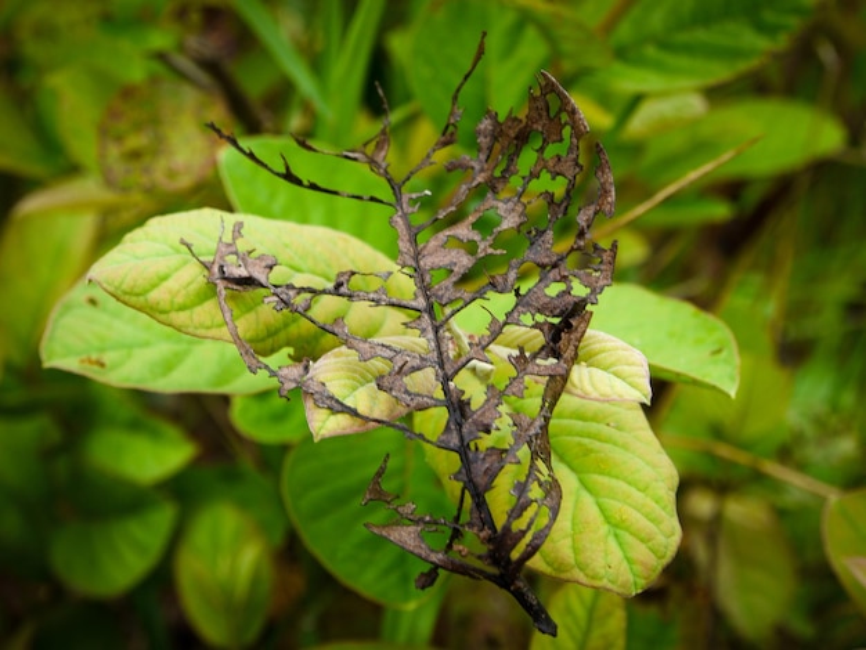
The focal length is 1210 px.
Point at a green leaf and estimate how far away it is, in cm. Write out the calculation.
Pixel: (259, 322)
Edge pixels: (96, 264), (408, 295)
Apparent size = √((408 − 96)² + (295 − 264)²) = 314 px
Physical size ≈ 5.8 cm
Distance from the camera = focal length × physical size / apparent size = 1210 × 5.8 / 314 = 22.4 cm
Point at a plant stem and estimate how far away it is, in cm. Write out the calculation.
Pixel: (751, 463)
Edge pixels: (663, 433), (841, 493)
Apparent size = √((841 − 663)² + (493 − 433)²) = 188 px
Physical size ≈ 5.2 cm
Distance from the camera = focal length × physical size / apparent size = 1210 × 5.2 / 188 = 33.5 cm
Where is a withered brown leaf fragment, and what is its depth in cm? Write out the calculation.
Pixel: (454, 277)
Edge pixels: (458, 571), (483, 44)
Apparent size = √((483 − 458)² + (571 − 44)²) = 528 px
Physical size ≈ 9.6 cm
Distance from the camera = focal length × physical size / apparent size = 1210 × 9.6 / 528 = 22.0 cm
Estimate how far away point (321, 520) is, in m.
0.27
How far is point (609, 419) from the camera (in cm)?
23.1
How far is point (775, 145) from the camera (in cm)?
40.2
